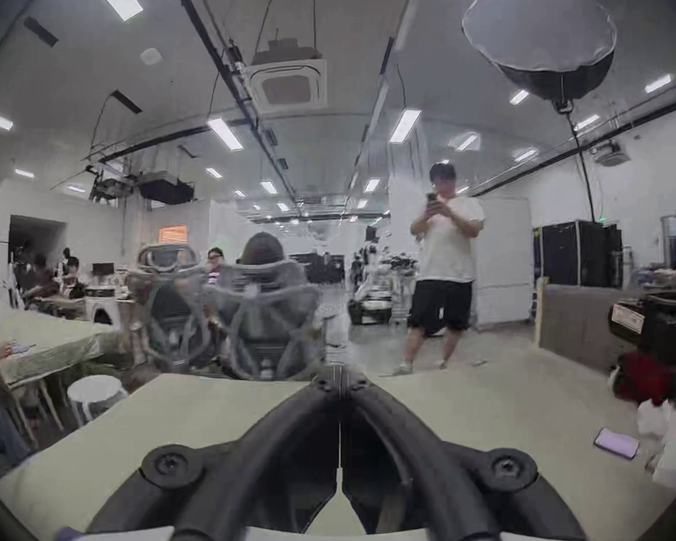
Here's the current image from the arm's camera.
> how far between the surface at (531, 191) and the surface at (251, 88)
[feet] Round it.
25 feet
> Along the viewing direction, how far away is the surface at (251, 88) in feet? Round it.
8 feet
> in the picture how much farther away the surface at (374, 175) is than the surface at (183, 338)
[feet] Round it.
19 feet
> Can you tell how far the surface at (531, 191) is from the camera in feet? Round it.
18 feet
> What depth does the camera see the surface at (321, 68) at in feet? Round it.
7 feet
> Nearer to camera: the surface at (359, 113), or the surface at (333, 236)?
The surface at (359, 113)
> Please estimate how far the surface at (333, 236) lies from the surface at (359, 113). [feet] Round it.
13 feet
